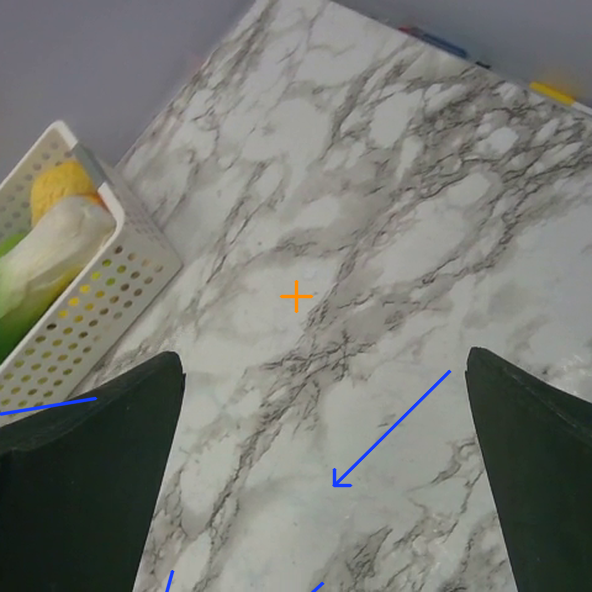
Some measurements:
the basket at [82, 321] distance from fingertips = 359 mm.
